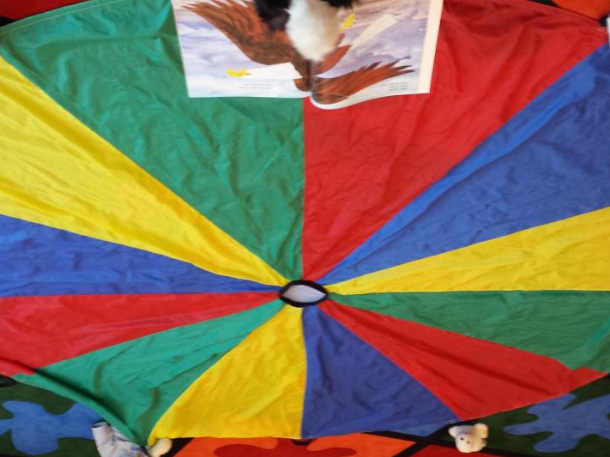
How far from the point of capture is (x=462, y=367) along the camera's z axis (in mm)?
2859

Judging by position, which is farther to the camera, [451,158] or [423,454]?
[423,454]

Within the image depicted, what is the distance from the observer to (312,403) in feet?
9.94

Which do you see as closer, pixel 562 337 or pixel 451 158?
pixel 451 158

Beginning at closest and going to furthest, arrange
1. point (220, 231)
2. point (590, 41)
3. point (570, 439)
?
point (590, 41) < point (220, 231) < point (570, 439)

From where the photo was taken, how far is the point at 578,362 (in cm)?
282

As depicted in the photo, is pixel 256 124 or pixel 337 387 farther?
pixel 337 387

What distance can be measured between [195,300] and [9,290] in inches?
20.4

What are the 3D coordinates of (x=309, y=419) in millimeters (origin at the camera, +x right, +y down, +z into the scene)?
(15, 684, 3097)

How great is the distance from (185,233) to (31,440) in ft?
6.14

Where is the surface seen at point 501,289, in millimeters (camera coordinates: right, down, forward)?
(566, 176, 2500)

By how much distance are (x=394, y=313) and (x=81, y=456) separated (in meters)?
1.91

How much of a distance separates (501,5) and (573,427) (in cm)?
241

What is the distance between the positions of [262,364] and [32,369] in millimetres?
733

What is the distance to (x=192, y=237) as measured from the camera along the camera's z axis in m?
2.27

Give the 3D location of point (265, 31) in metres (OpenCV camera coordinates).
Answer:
(-0.08, -0.40, 1.76)

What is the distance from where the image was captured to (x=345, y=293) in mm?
2562

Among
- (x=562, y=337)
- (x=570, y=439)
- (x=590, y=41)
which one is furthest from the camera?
(x=570, y=439)

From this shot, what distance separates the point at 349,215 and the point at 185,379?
3.14 ft

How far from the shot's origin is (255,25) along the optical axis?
1753 mm

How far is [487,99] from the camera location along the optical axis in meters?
1.92

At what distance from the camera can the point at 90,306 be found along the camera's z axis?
8.25 feet

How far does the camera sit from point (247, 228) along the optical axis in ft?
7.49
